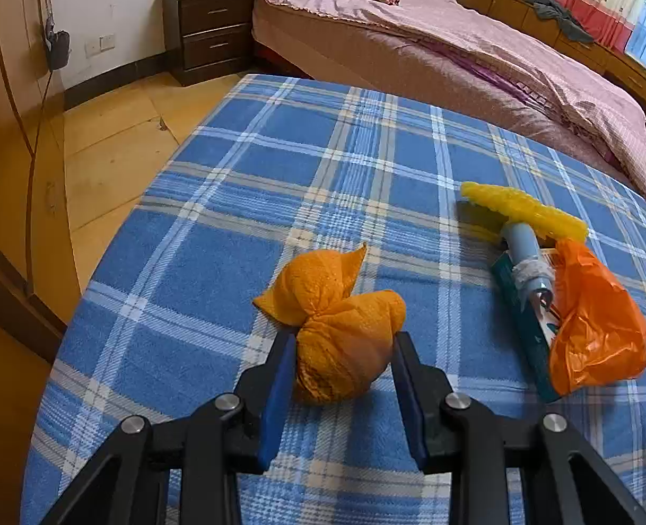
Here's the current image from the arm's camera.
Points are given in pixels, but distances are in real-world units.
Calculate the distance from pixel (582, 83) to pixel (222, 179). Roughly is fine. 1.51 m.
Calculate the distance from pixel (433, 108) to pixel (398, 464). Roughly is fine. 0.32 m.
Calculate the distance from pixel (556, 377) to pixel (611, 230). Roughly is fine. 0.22 m.
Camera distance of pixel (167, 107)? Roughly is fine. 1.26 m.
